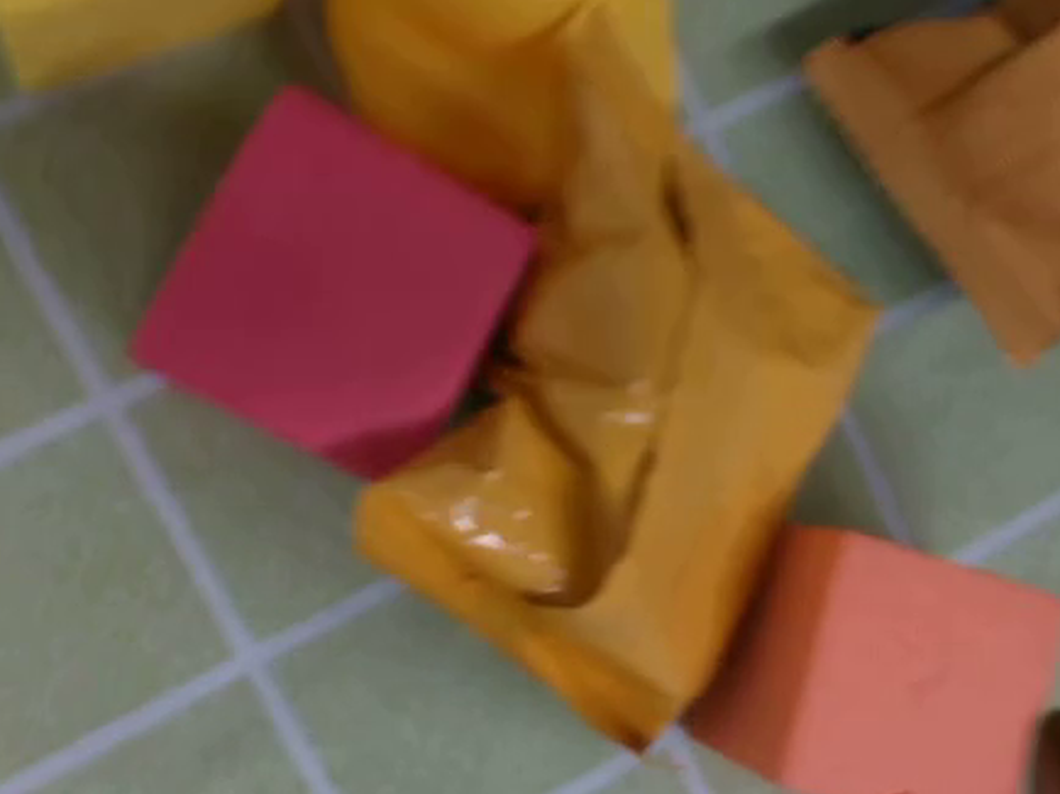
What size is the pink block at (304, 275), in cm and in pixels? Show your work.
Actual size ≈ 3.6 cm
Edges: (201, 215), (472, 372)
Apparent size = √((472 - 201)² + (372 - 215)²) = 313 px
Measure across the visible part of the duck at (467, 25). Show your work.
Actual size ≈ 4.6 cm
Edges: (326, 25), (670, 25)
Apparent size = 670 - 326 = 344 px
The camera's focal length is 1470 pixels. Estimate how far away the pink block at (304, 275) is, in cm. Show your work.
Distance = focal length × actual size / apparent size = 1470 × 3.6 / 313 = 16.9 cm
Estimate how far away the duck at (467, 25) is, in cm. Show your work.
Distance = focal length × actual size / apparent size = 1470 × 4.6 / 344 = 19.7 cm
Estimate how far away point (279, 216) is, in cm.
17.6
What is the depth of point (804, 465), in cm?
19.9
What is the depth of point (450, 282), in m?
0.181
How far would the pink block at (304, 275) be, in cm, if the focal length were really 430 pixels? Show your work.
Distance = focal length × actual size / apparent size = 430 × 3.6 / 313 = 4.9 cm
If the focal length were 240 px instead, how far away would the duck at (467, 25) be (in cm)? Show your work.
Distance = focal length × actual size / apparent size = 240 × 4.6 / 344 = 3.2 cm
